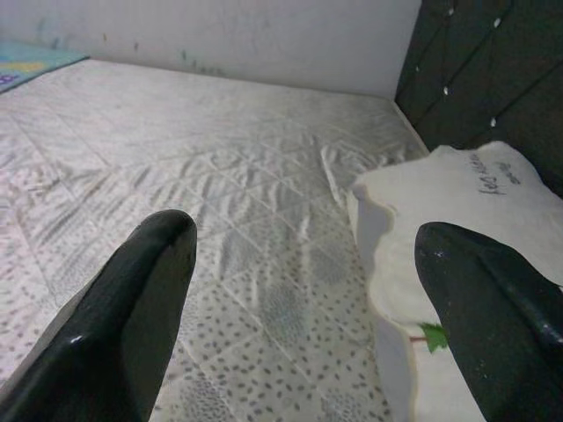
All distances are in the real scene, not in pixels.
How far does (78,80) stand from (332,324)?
1.12m

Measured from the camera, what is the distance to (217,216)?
2.119 feet

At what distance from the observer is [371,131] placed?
1069 millimetres

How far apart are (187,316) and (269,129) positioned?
0.65m

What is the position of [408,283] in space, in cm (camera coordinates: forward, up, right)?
(41.1, -8.4, 14.2)

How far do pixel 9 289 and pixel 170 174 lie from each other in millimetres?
350

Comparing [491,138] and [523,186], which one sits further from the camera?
[491,138]

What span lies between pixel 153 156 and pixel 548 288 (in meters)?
0.81

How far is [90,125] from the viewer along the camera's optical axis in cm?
88.4

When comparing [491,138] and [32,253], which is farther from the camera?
[491,138]

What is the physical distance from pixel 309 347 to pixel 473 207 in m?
0.28

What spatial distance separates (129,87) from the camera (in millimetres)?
1134

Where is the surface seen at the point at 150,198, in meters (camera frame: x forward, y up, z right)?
(0.665, 0.023, -0.249)

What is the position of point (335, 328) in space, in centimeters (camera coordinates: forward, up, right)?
(48.3, -15.9, 6.8)

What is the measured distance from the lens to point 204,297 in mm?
491

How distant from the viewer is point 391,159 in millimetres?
936

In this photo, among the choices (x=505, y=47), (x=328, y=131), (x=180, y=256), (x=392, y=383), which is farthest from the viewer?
(x=328, y=131)

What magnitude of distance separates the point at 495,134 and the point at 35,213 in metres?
0.86

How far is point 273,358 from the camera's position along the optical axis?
17.04 inches

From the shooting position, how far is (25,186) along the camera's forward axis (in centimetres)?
64.8

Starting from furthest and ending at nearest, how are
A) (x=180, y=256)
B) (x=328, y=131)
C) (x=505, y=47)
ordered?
(x=328, y=131) > (x=505, y=47) > (x=180, y=256)

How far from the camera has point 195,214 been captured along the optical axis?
63.9cm

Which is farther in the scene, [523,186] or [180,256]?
[523,186]
